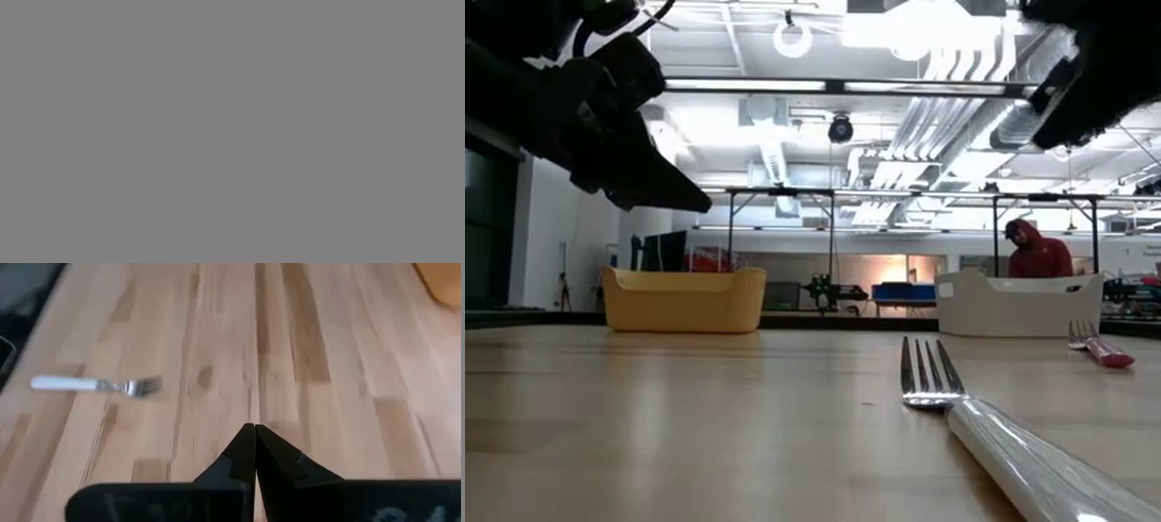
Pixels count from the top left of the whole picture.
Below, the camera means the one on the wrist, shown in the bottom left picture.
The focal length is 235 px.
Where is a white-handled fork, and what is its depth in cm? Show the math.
Position in the image: (94, 384)
Opposite edges: (31, 386), (160, 387)
Span in pixels = √((160 − 31)² + (387 − 386)²) = 129 px
Actual span ≈ 16.1 cm
Depth = focal length × actual span / span in pixels = 235 × 16.1 / 129 = 29.3 cm
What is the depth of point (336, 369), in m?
0.291
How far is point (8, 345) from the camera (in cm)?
29.9
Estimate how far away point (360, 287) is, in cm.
35.5
